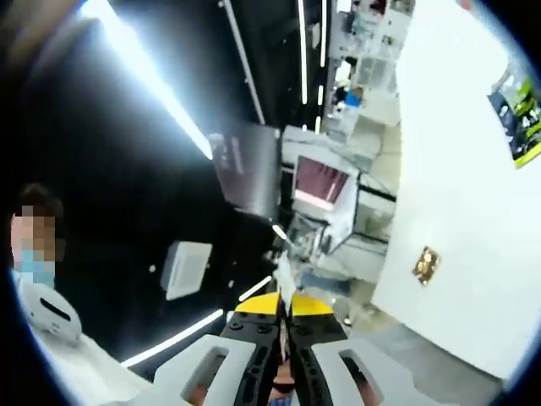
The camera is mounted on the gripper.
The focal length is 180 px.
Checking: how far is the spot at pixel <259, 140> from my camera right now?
roughly 60.3 cm

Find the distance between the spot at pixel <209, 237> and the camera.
roughly 315.4 cm

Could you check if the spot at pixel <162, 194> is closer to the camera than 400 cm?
yes

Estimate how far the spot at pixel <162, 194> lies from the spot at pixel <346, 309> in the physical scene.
roughly 252.9 cm

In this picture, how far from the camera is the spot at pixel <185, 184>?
roughly 227.6 cm

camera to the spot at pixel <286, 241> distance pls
roughly 517.6 cm

